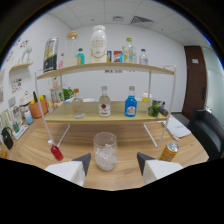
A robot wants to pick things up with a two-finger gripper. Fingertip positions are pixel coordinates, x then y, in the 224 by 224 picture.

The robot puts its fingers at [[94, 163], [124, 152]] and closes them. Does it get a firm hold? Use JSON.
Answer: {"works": false, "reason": "slips"}

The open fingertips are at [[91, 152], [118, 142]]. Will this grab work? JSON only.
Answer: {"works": true}

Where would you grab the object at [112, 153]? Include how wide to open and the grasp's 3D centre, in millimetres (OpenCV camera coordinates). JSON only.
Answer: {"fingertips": [[90, 147], [119, 145]], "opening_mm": 84, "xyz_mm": [-19, 96, 233]}

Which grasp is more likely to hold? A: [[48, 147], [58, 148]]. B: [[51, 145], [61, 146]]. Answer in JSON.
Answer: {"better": "A", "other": "blocked"}

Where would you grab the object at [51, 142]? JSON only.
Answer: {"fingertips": [[48, 146], [58, 148]]}

